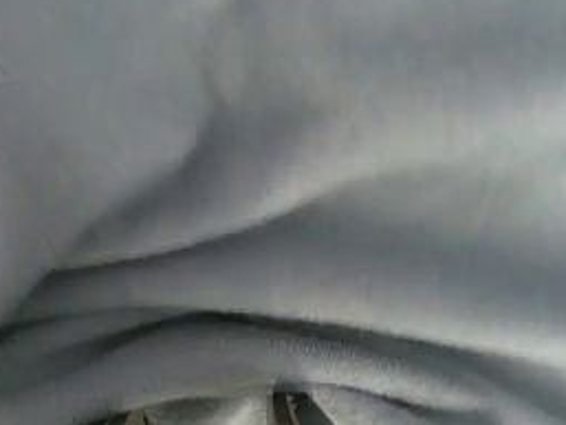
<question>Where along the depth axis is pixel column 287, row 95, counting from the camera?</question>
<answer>119 mm</answer>
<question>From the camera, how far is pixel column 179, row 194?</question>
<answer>121 mm</answer>
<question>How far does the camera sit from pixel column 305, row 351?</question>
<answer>135 mm</answer>
